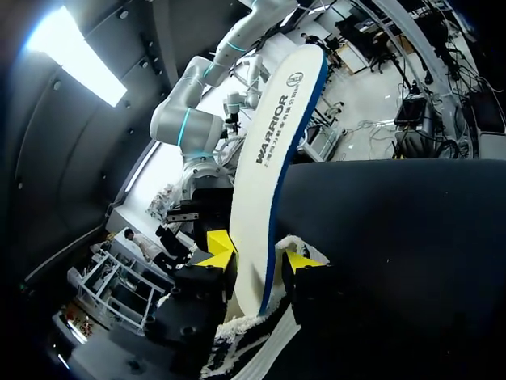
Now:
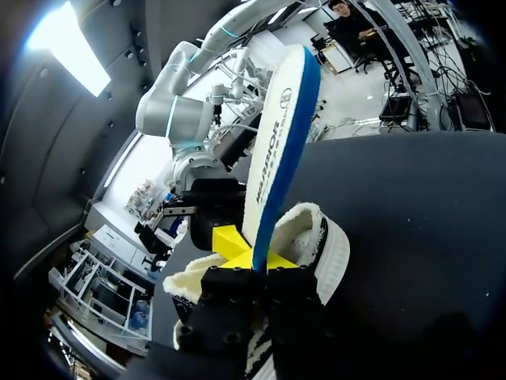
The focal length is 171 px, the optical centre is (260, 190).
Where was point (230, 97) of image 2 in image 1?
[246, 105]
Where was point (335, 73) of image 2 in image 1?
[350, 73]
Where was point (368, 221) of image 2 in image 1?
[351, 256]
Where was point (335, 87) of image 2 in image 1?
[352, 88]
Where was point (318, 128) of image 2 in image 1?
[335, 132]
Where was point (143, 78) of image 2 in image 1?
[160, 86]
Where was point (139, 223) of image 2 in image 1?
[160, 226]
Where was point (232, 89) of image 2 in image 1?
[247, 97]
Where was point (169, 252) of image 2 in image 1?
[189, 256]
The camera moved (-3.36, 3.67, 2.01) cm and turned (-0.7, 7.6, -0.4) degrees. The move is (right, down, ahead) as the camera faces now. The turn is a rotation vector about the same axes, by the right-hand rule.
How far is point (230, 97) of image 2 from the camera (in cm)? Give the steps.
Match in image 1: (246, 105)
Lens distortion: too large to triangulate
Depth ≈ 126.5 cm
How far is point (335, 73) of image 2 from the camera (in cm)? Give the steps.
Match in image 1: (350, 73)
Lens distortion: too large to triangulate
Depth ≈ 306.4 cm
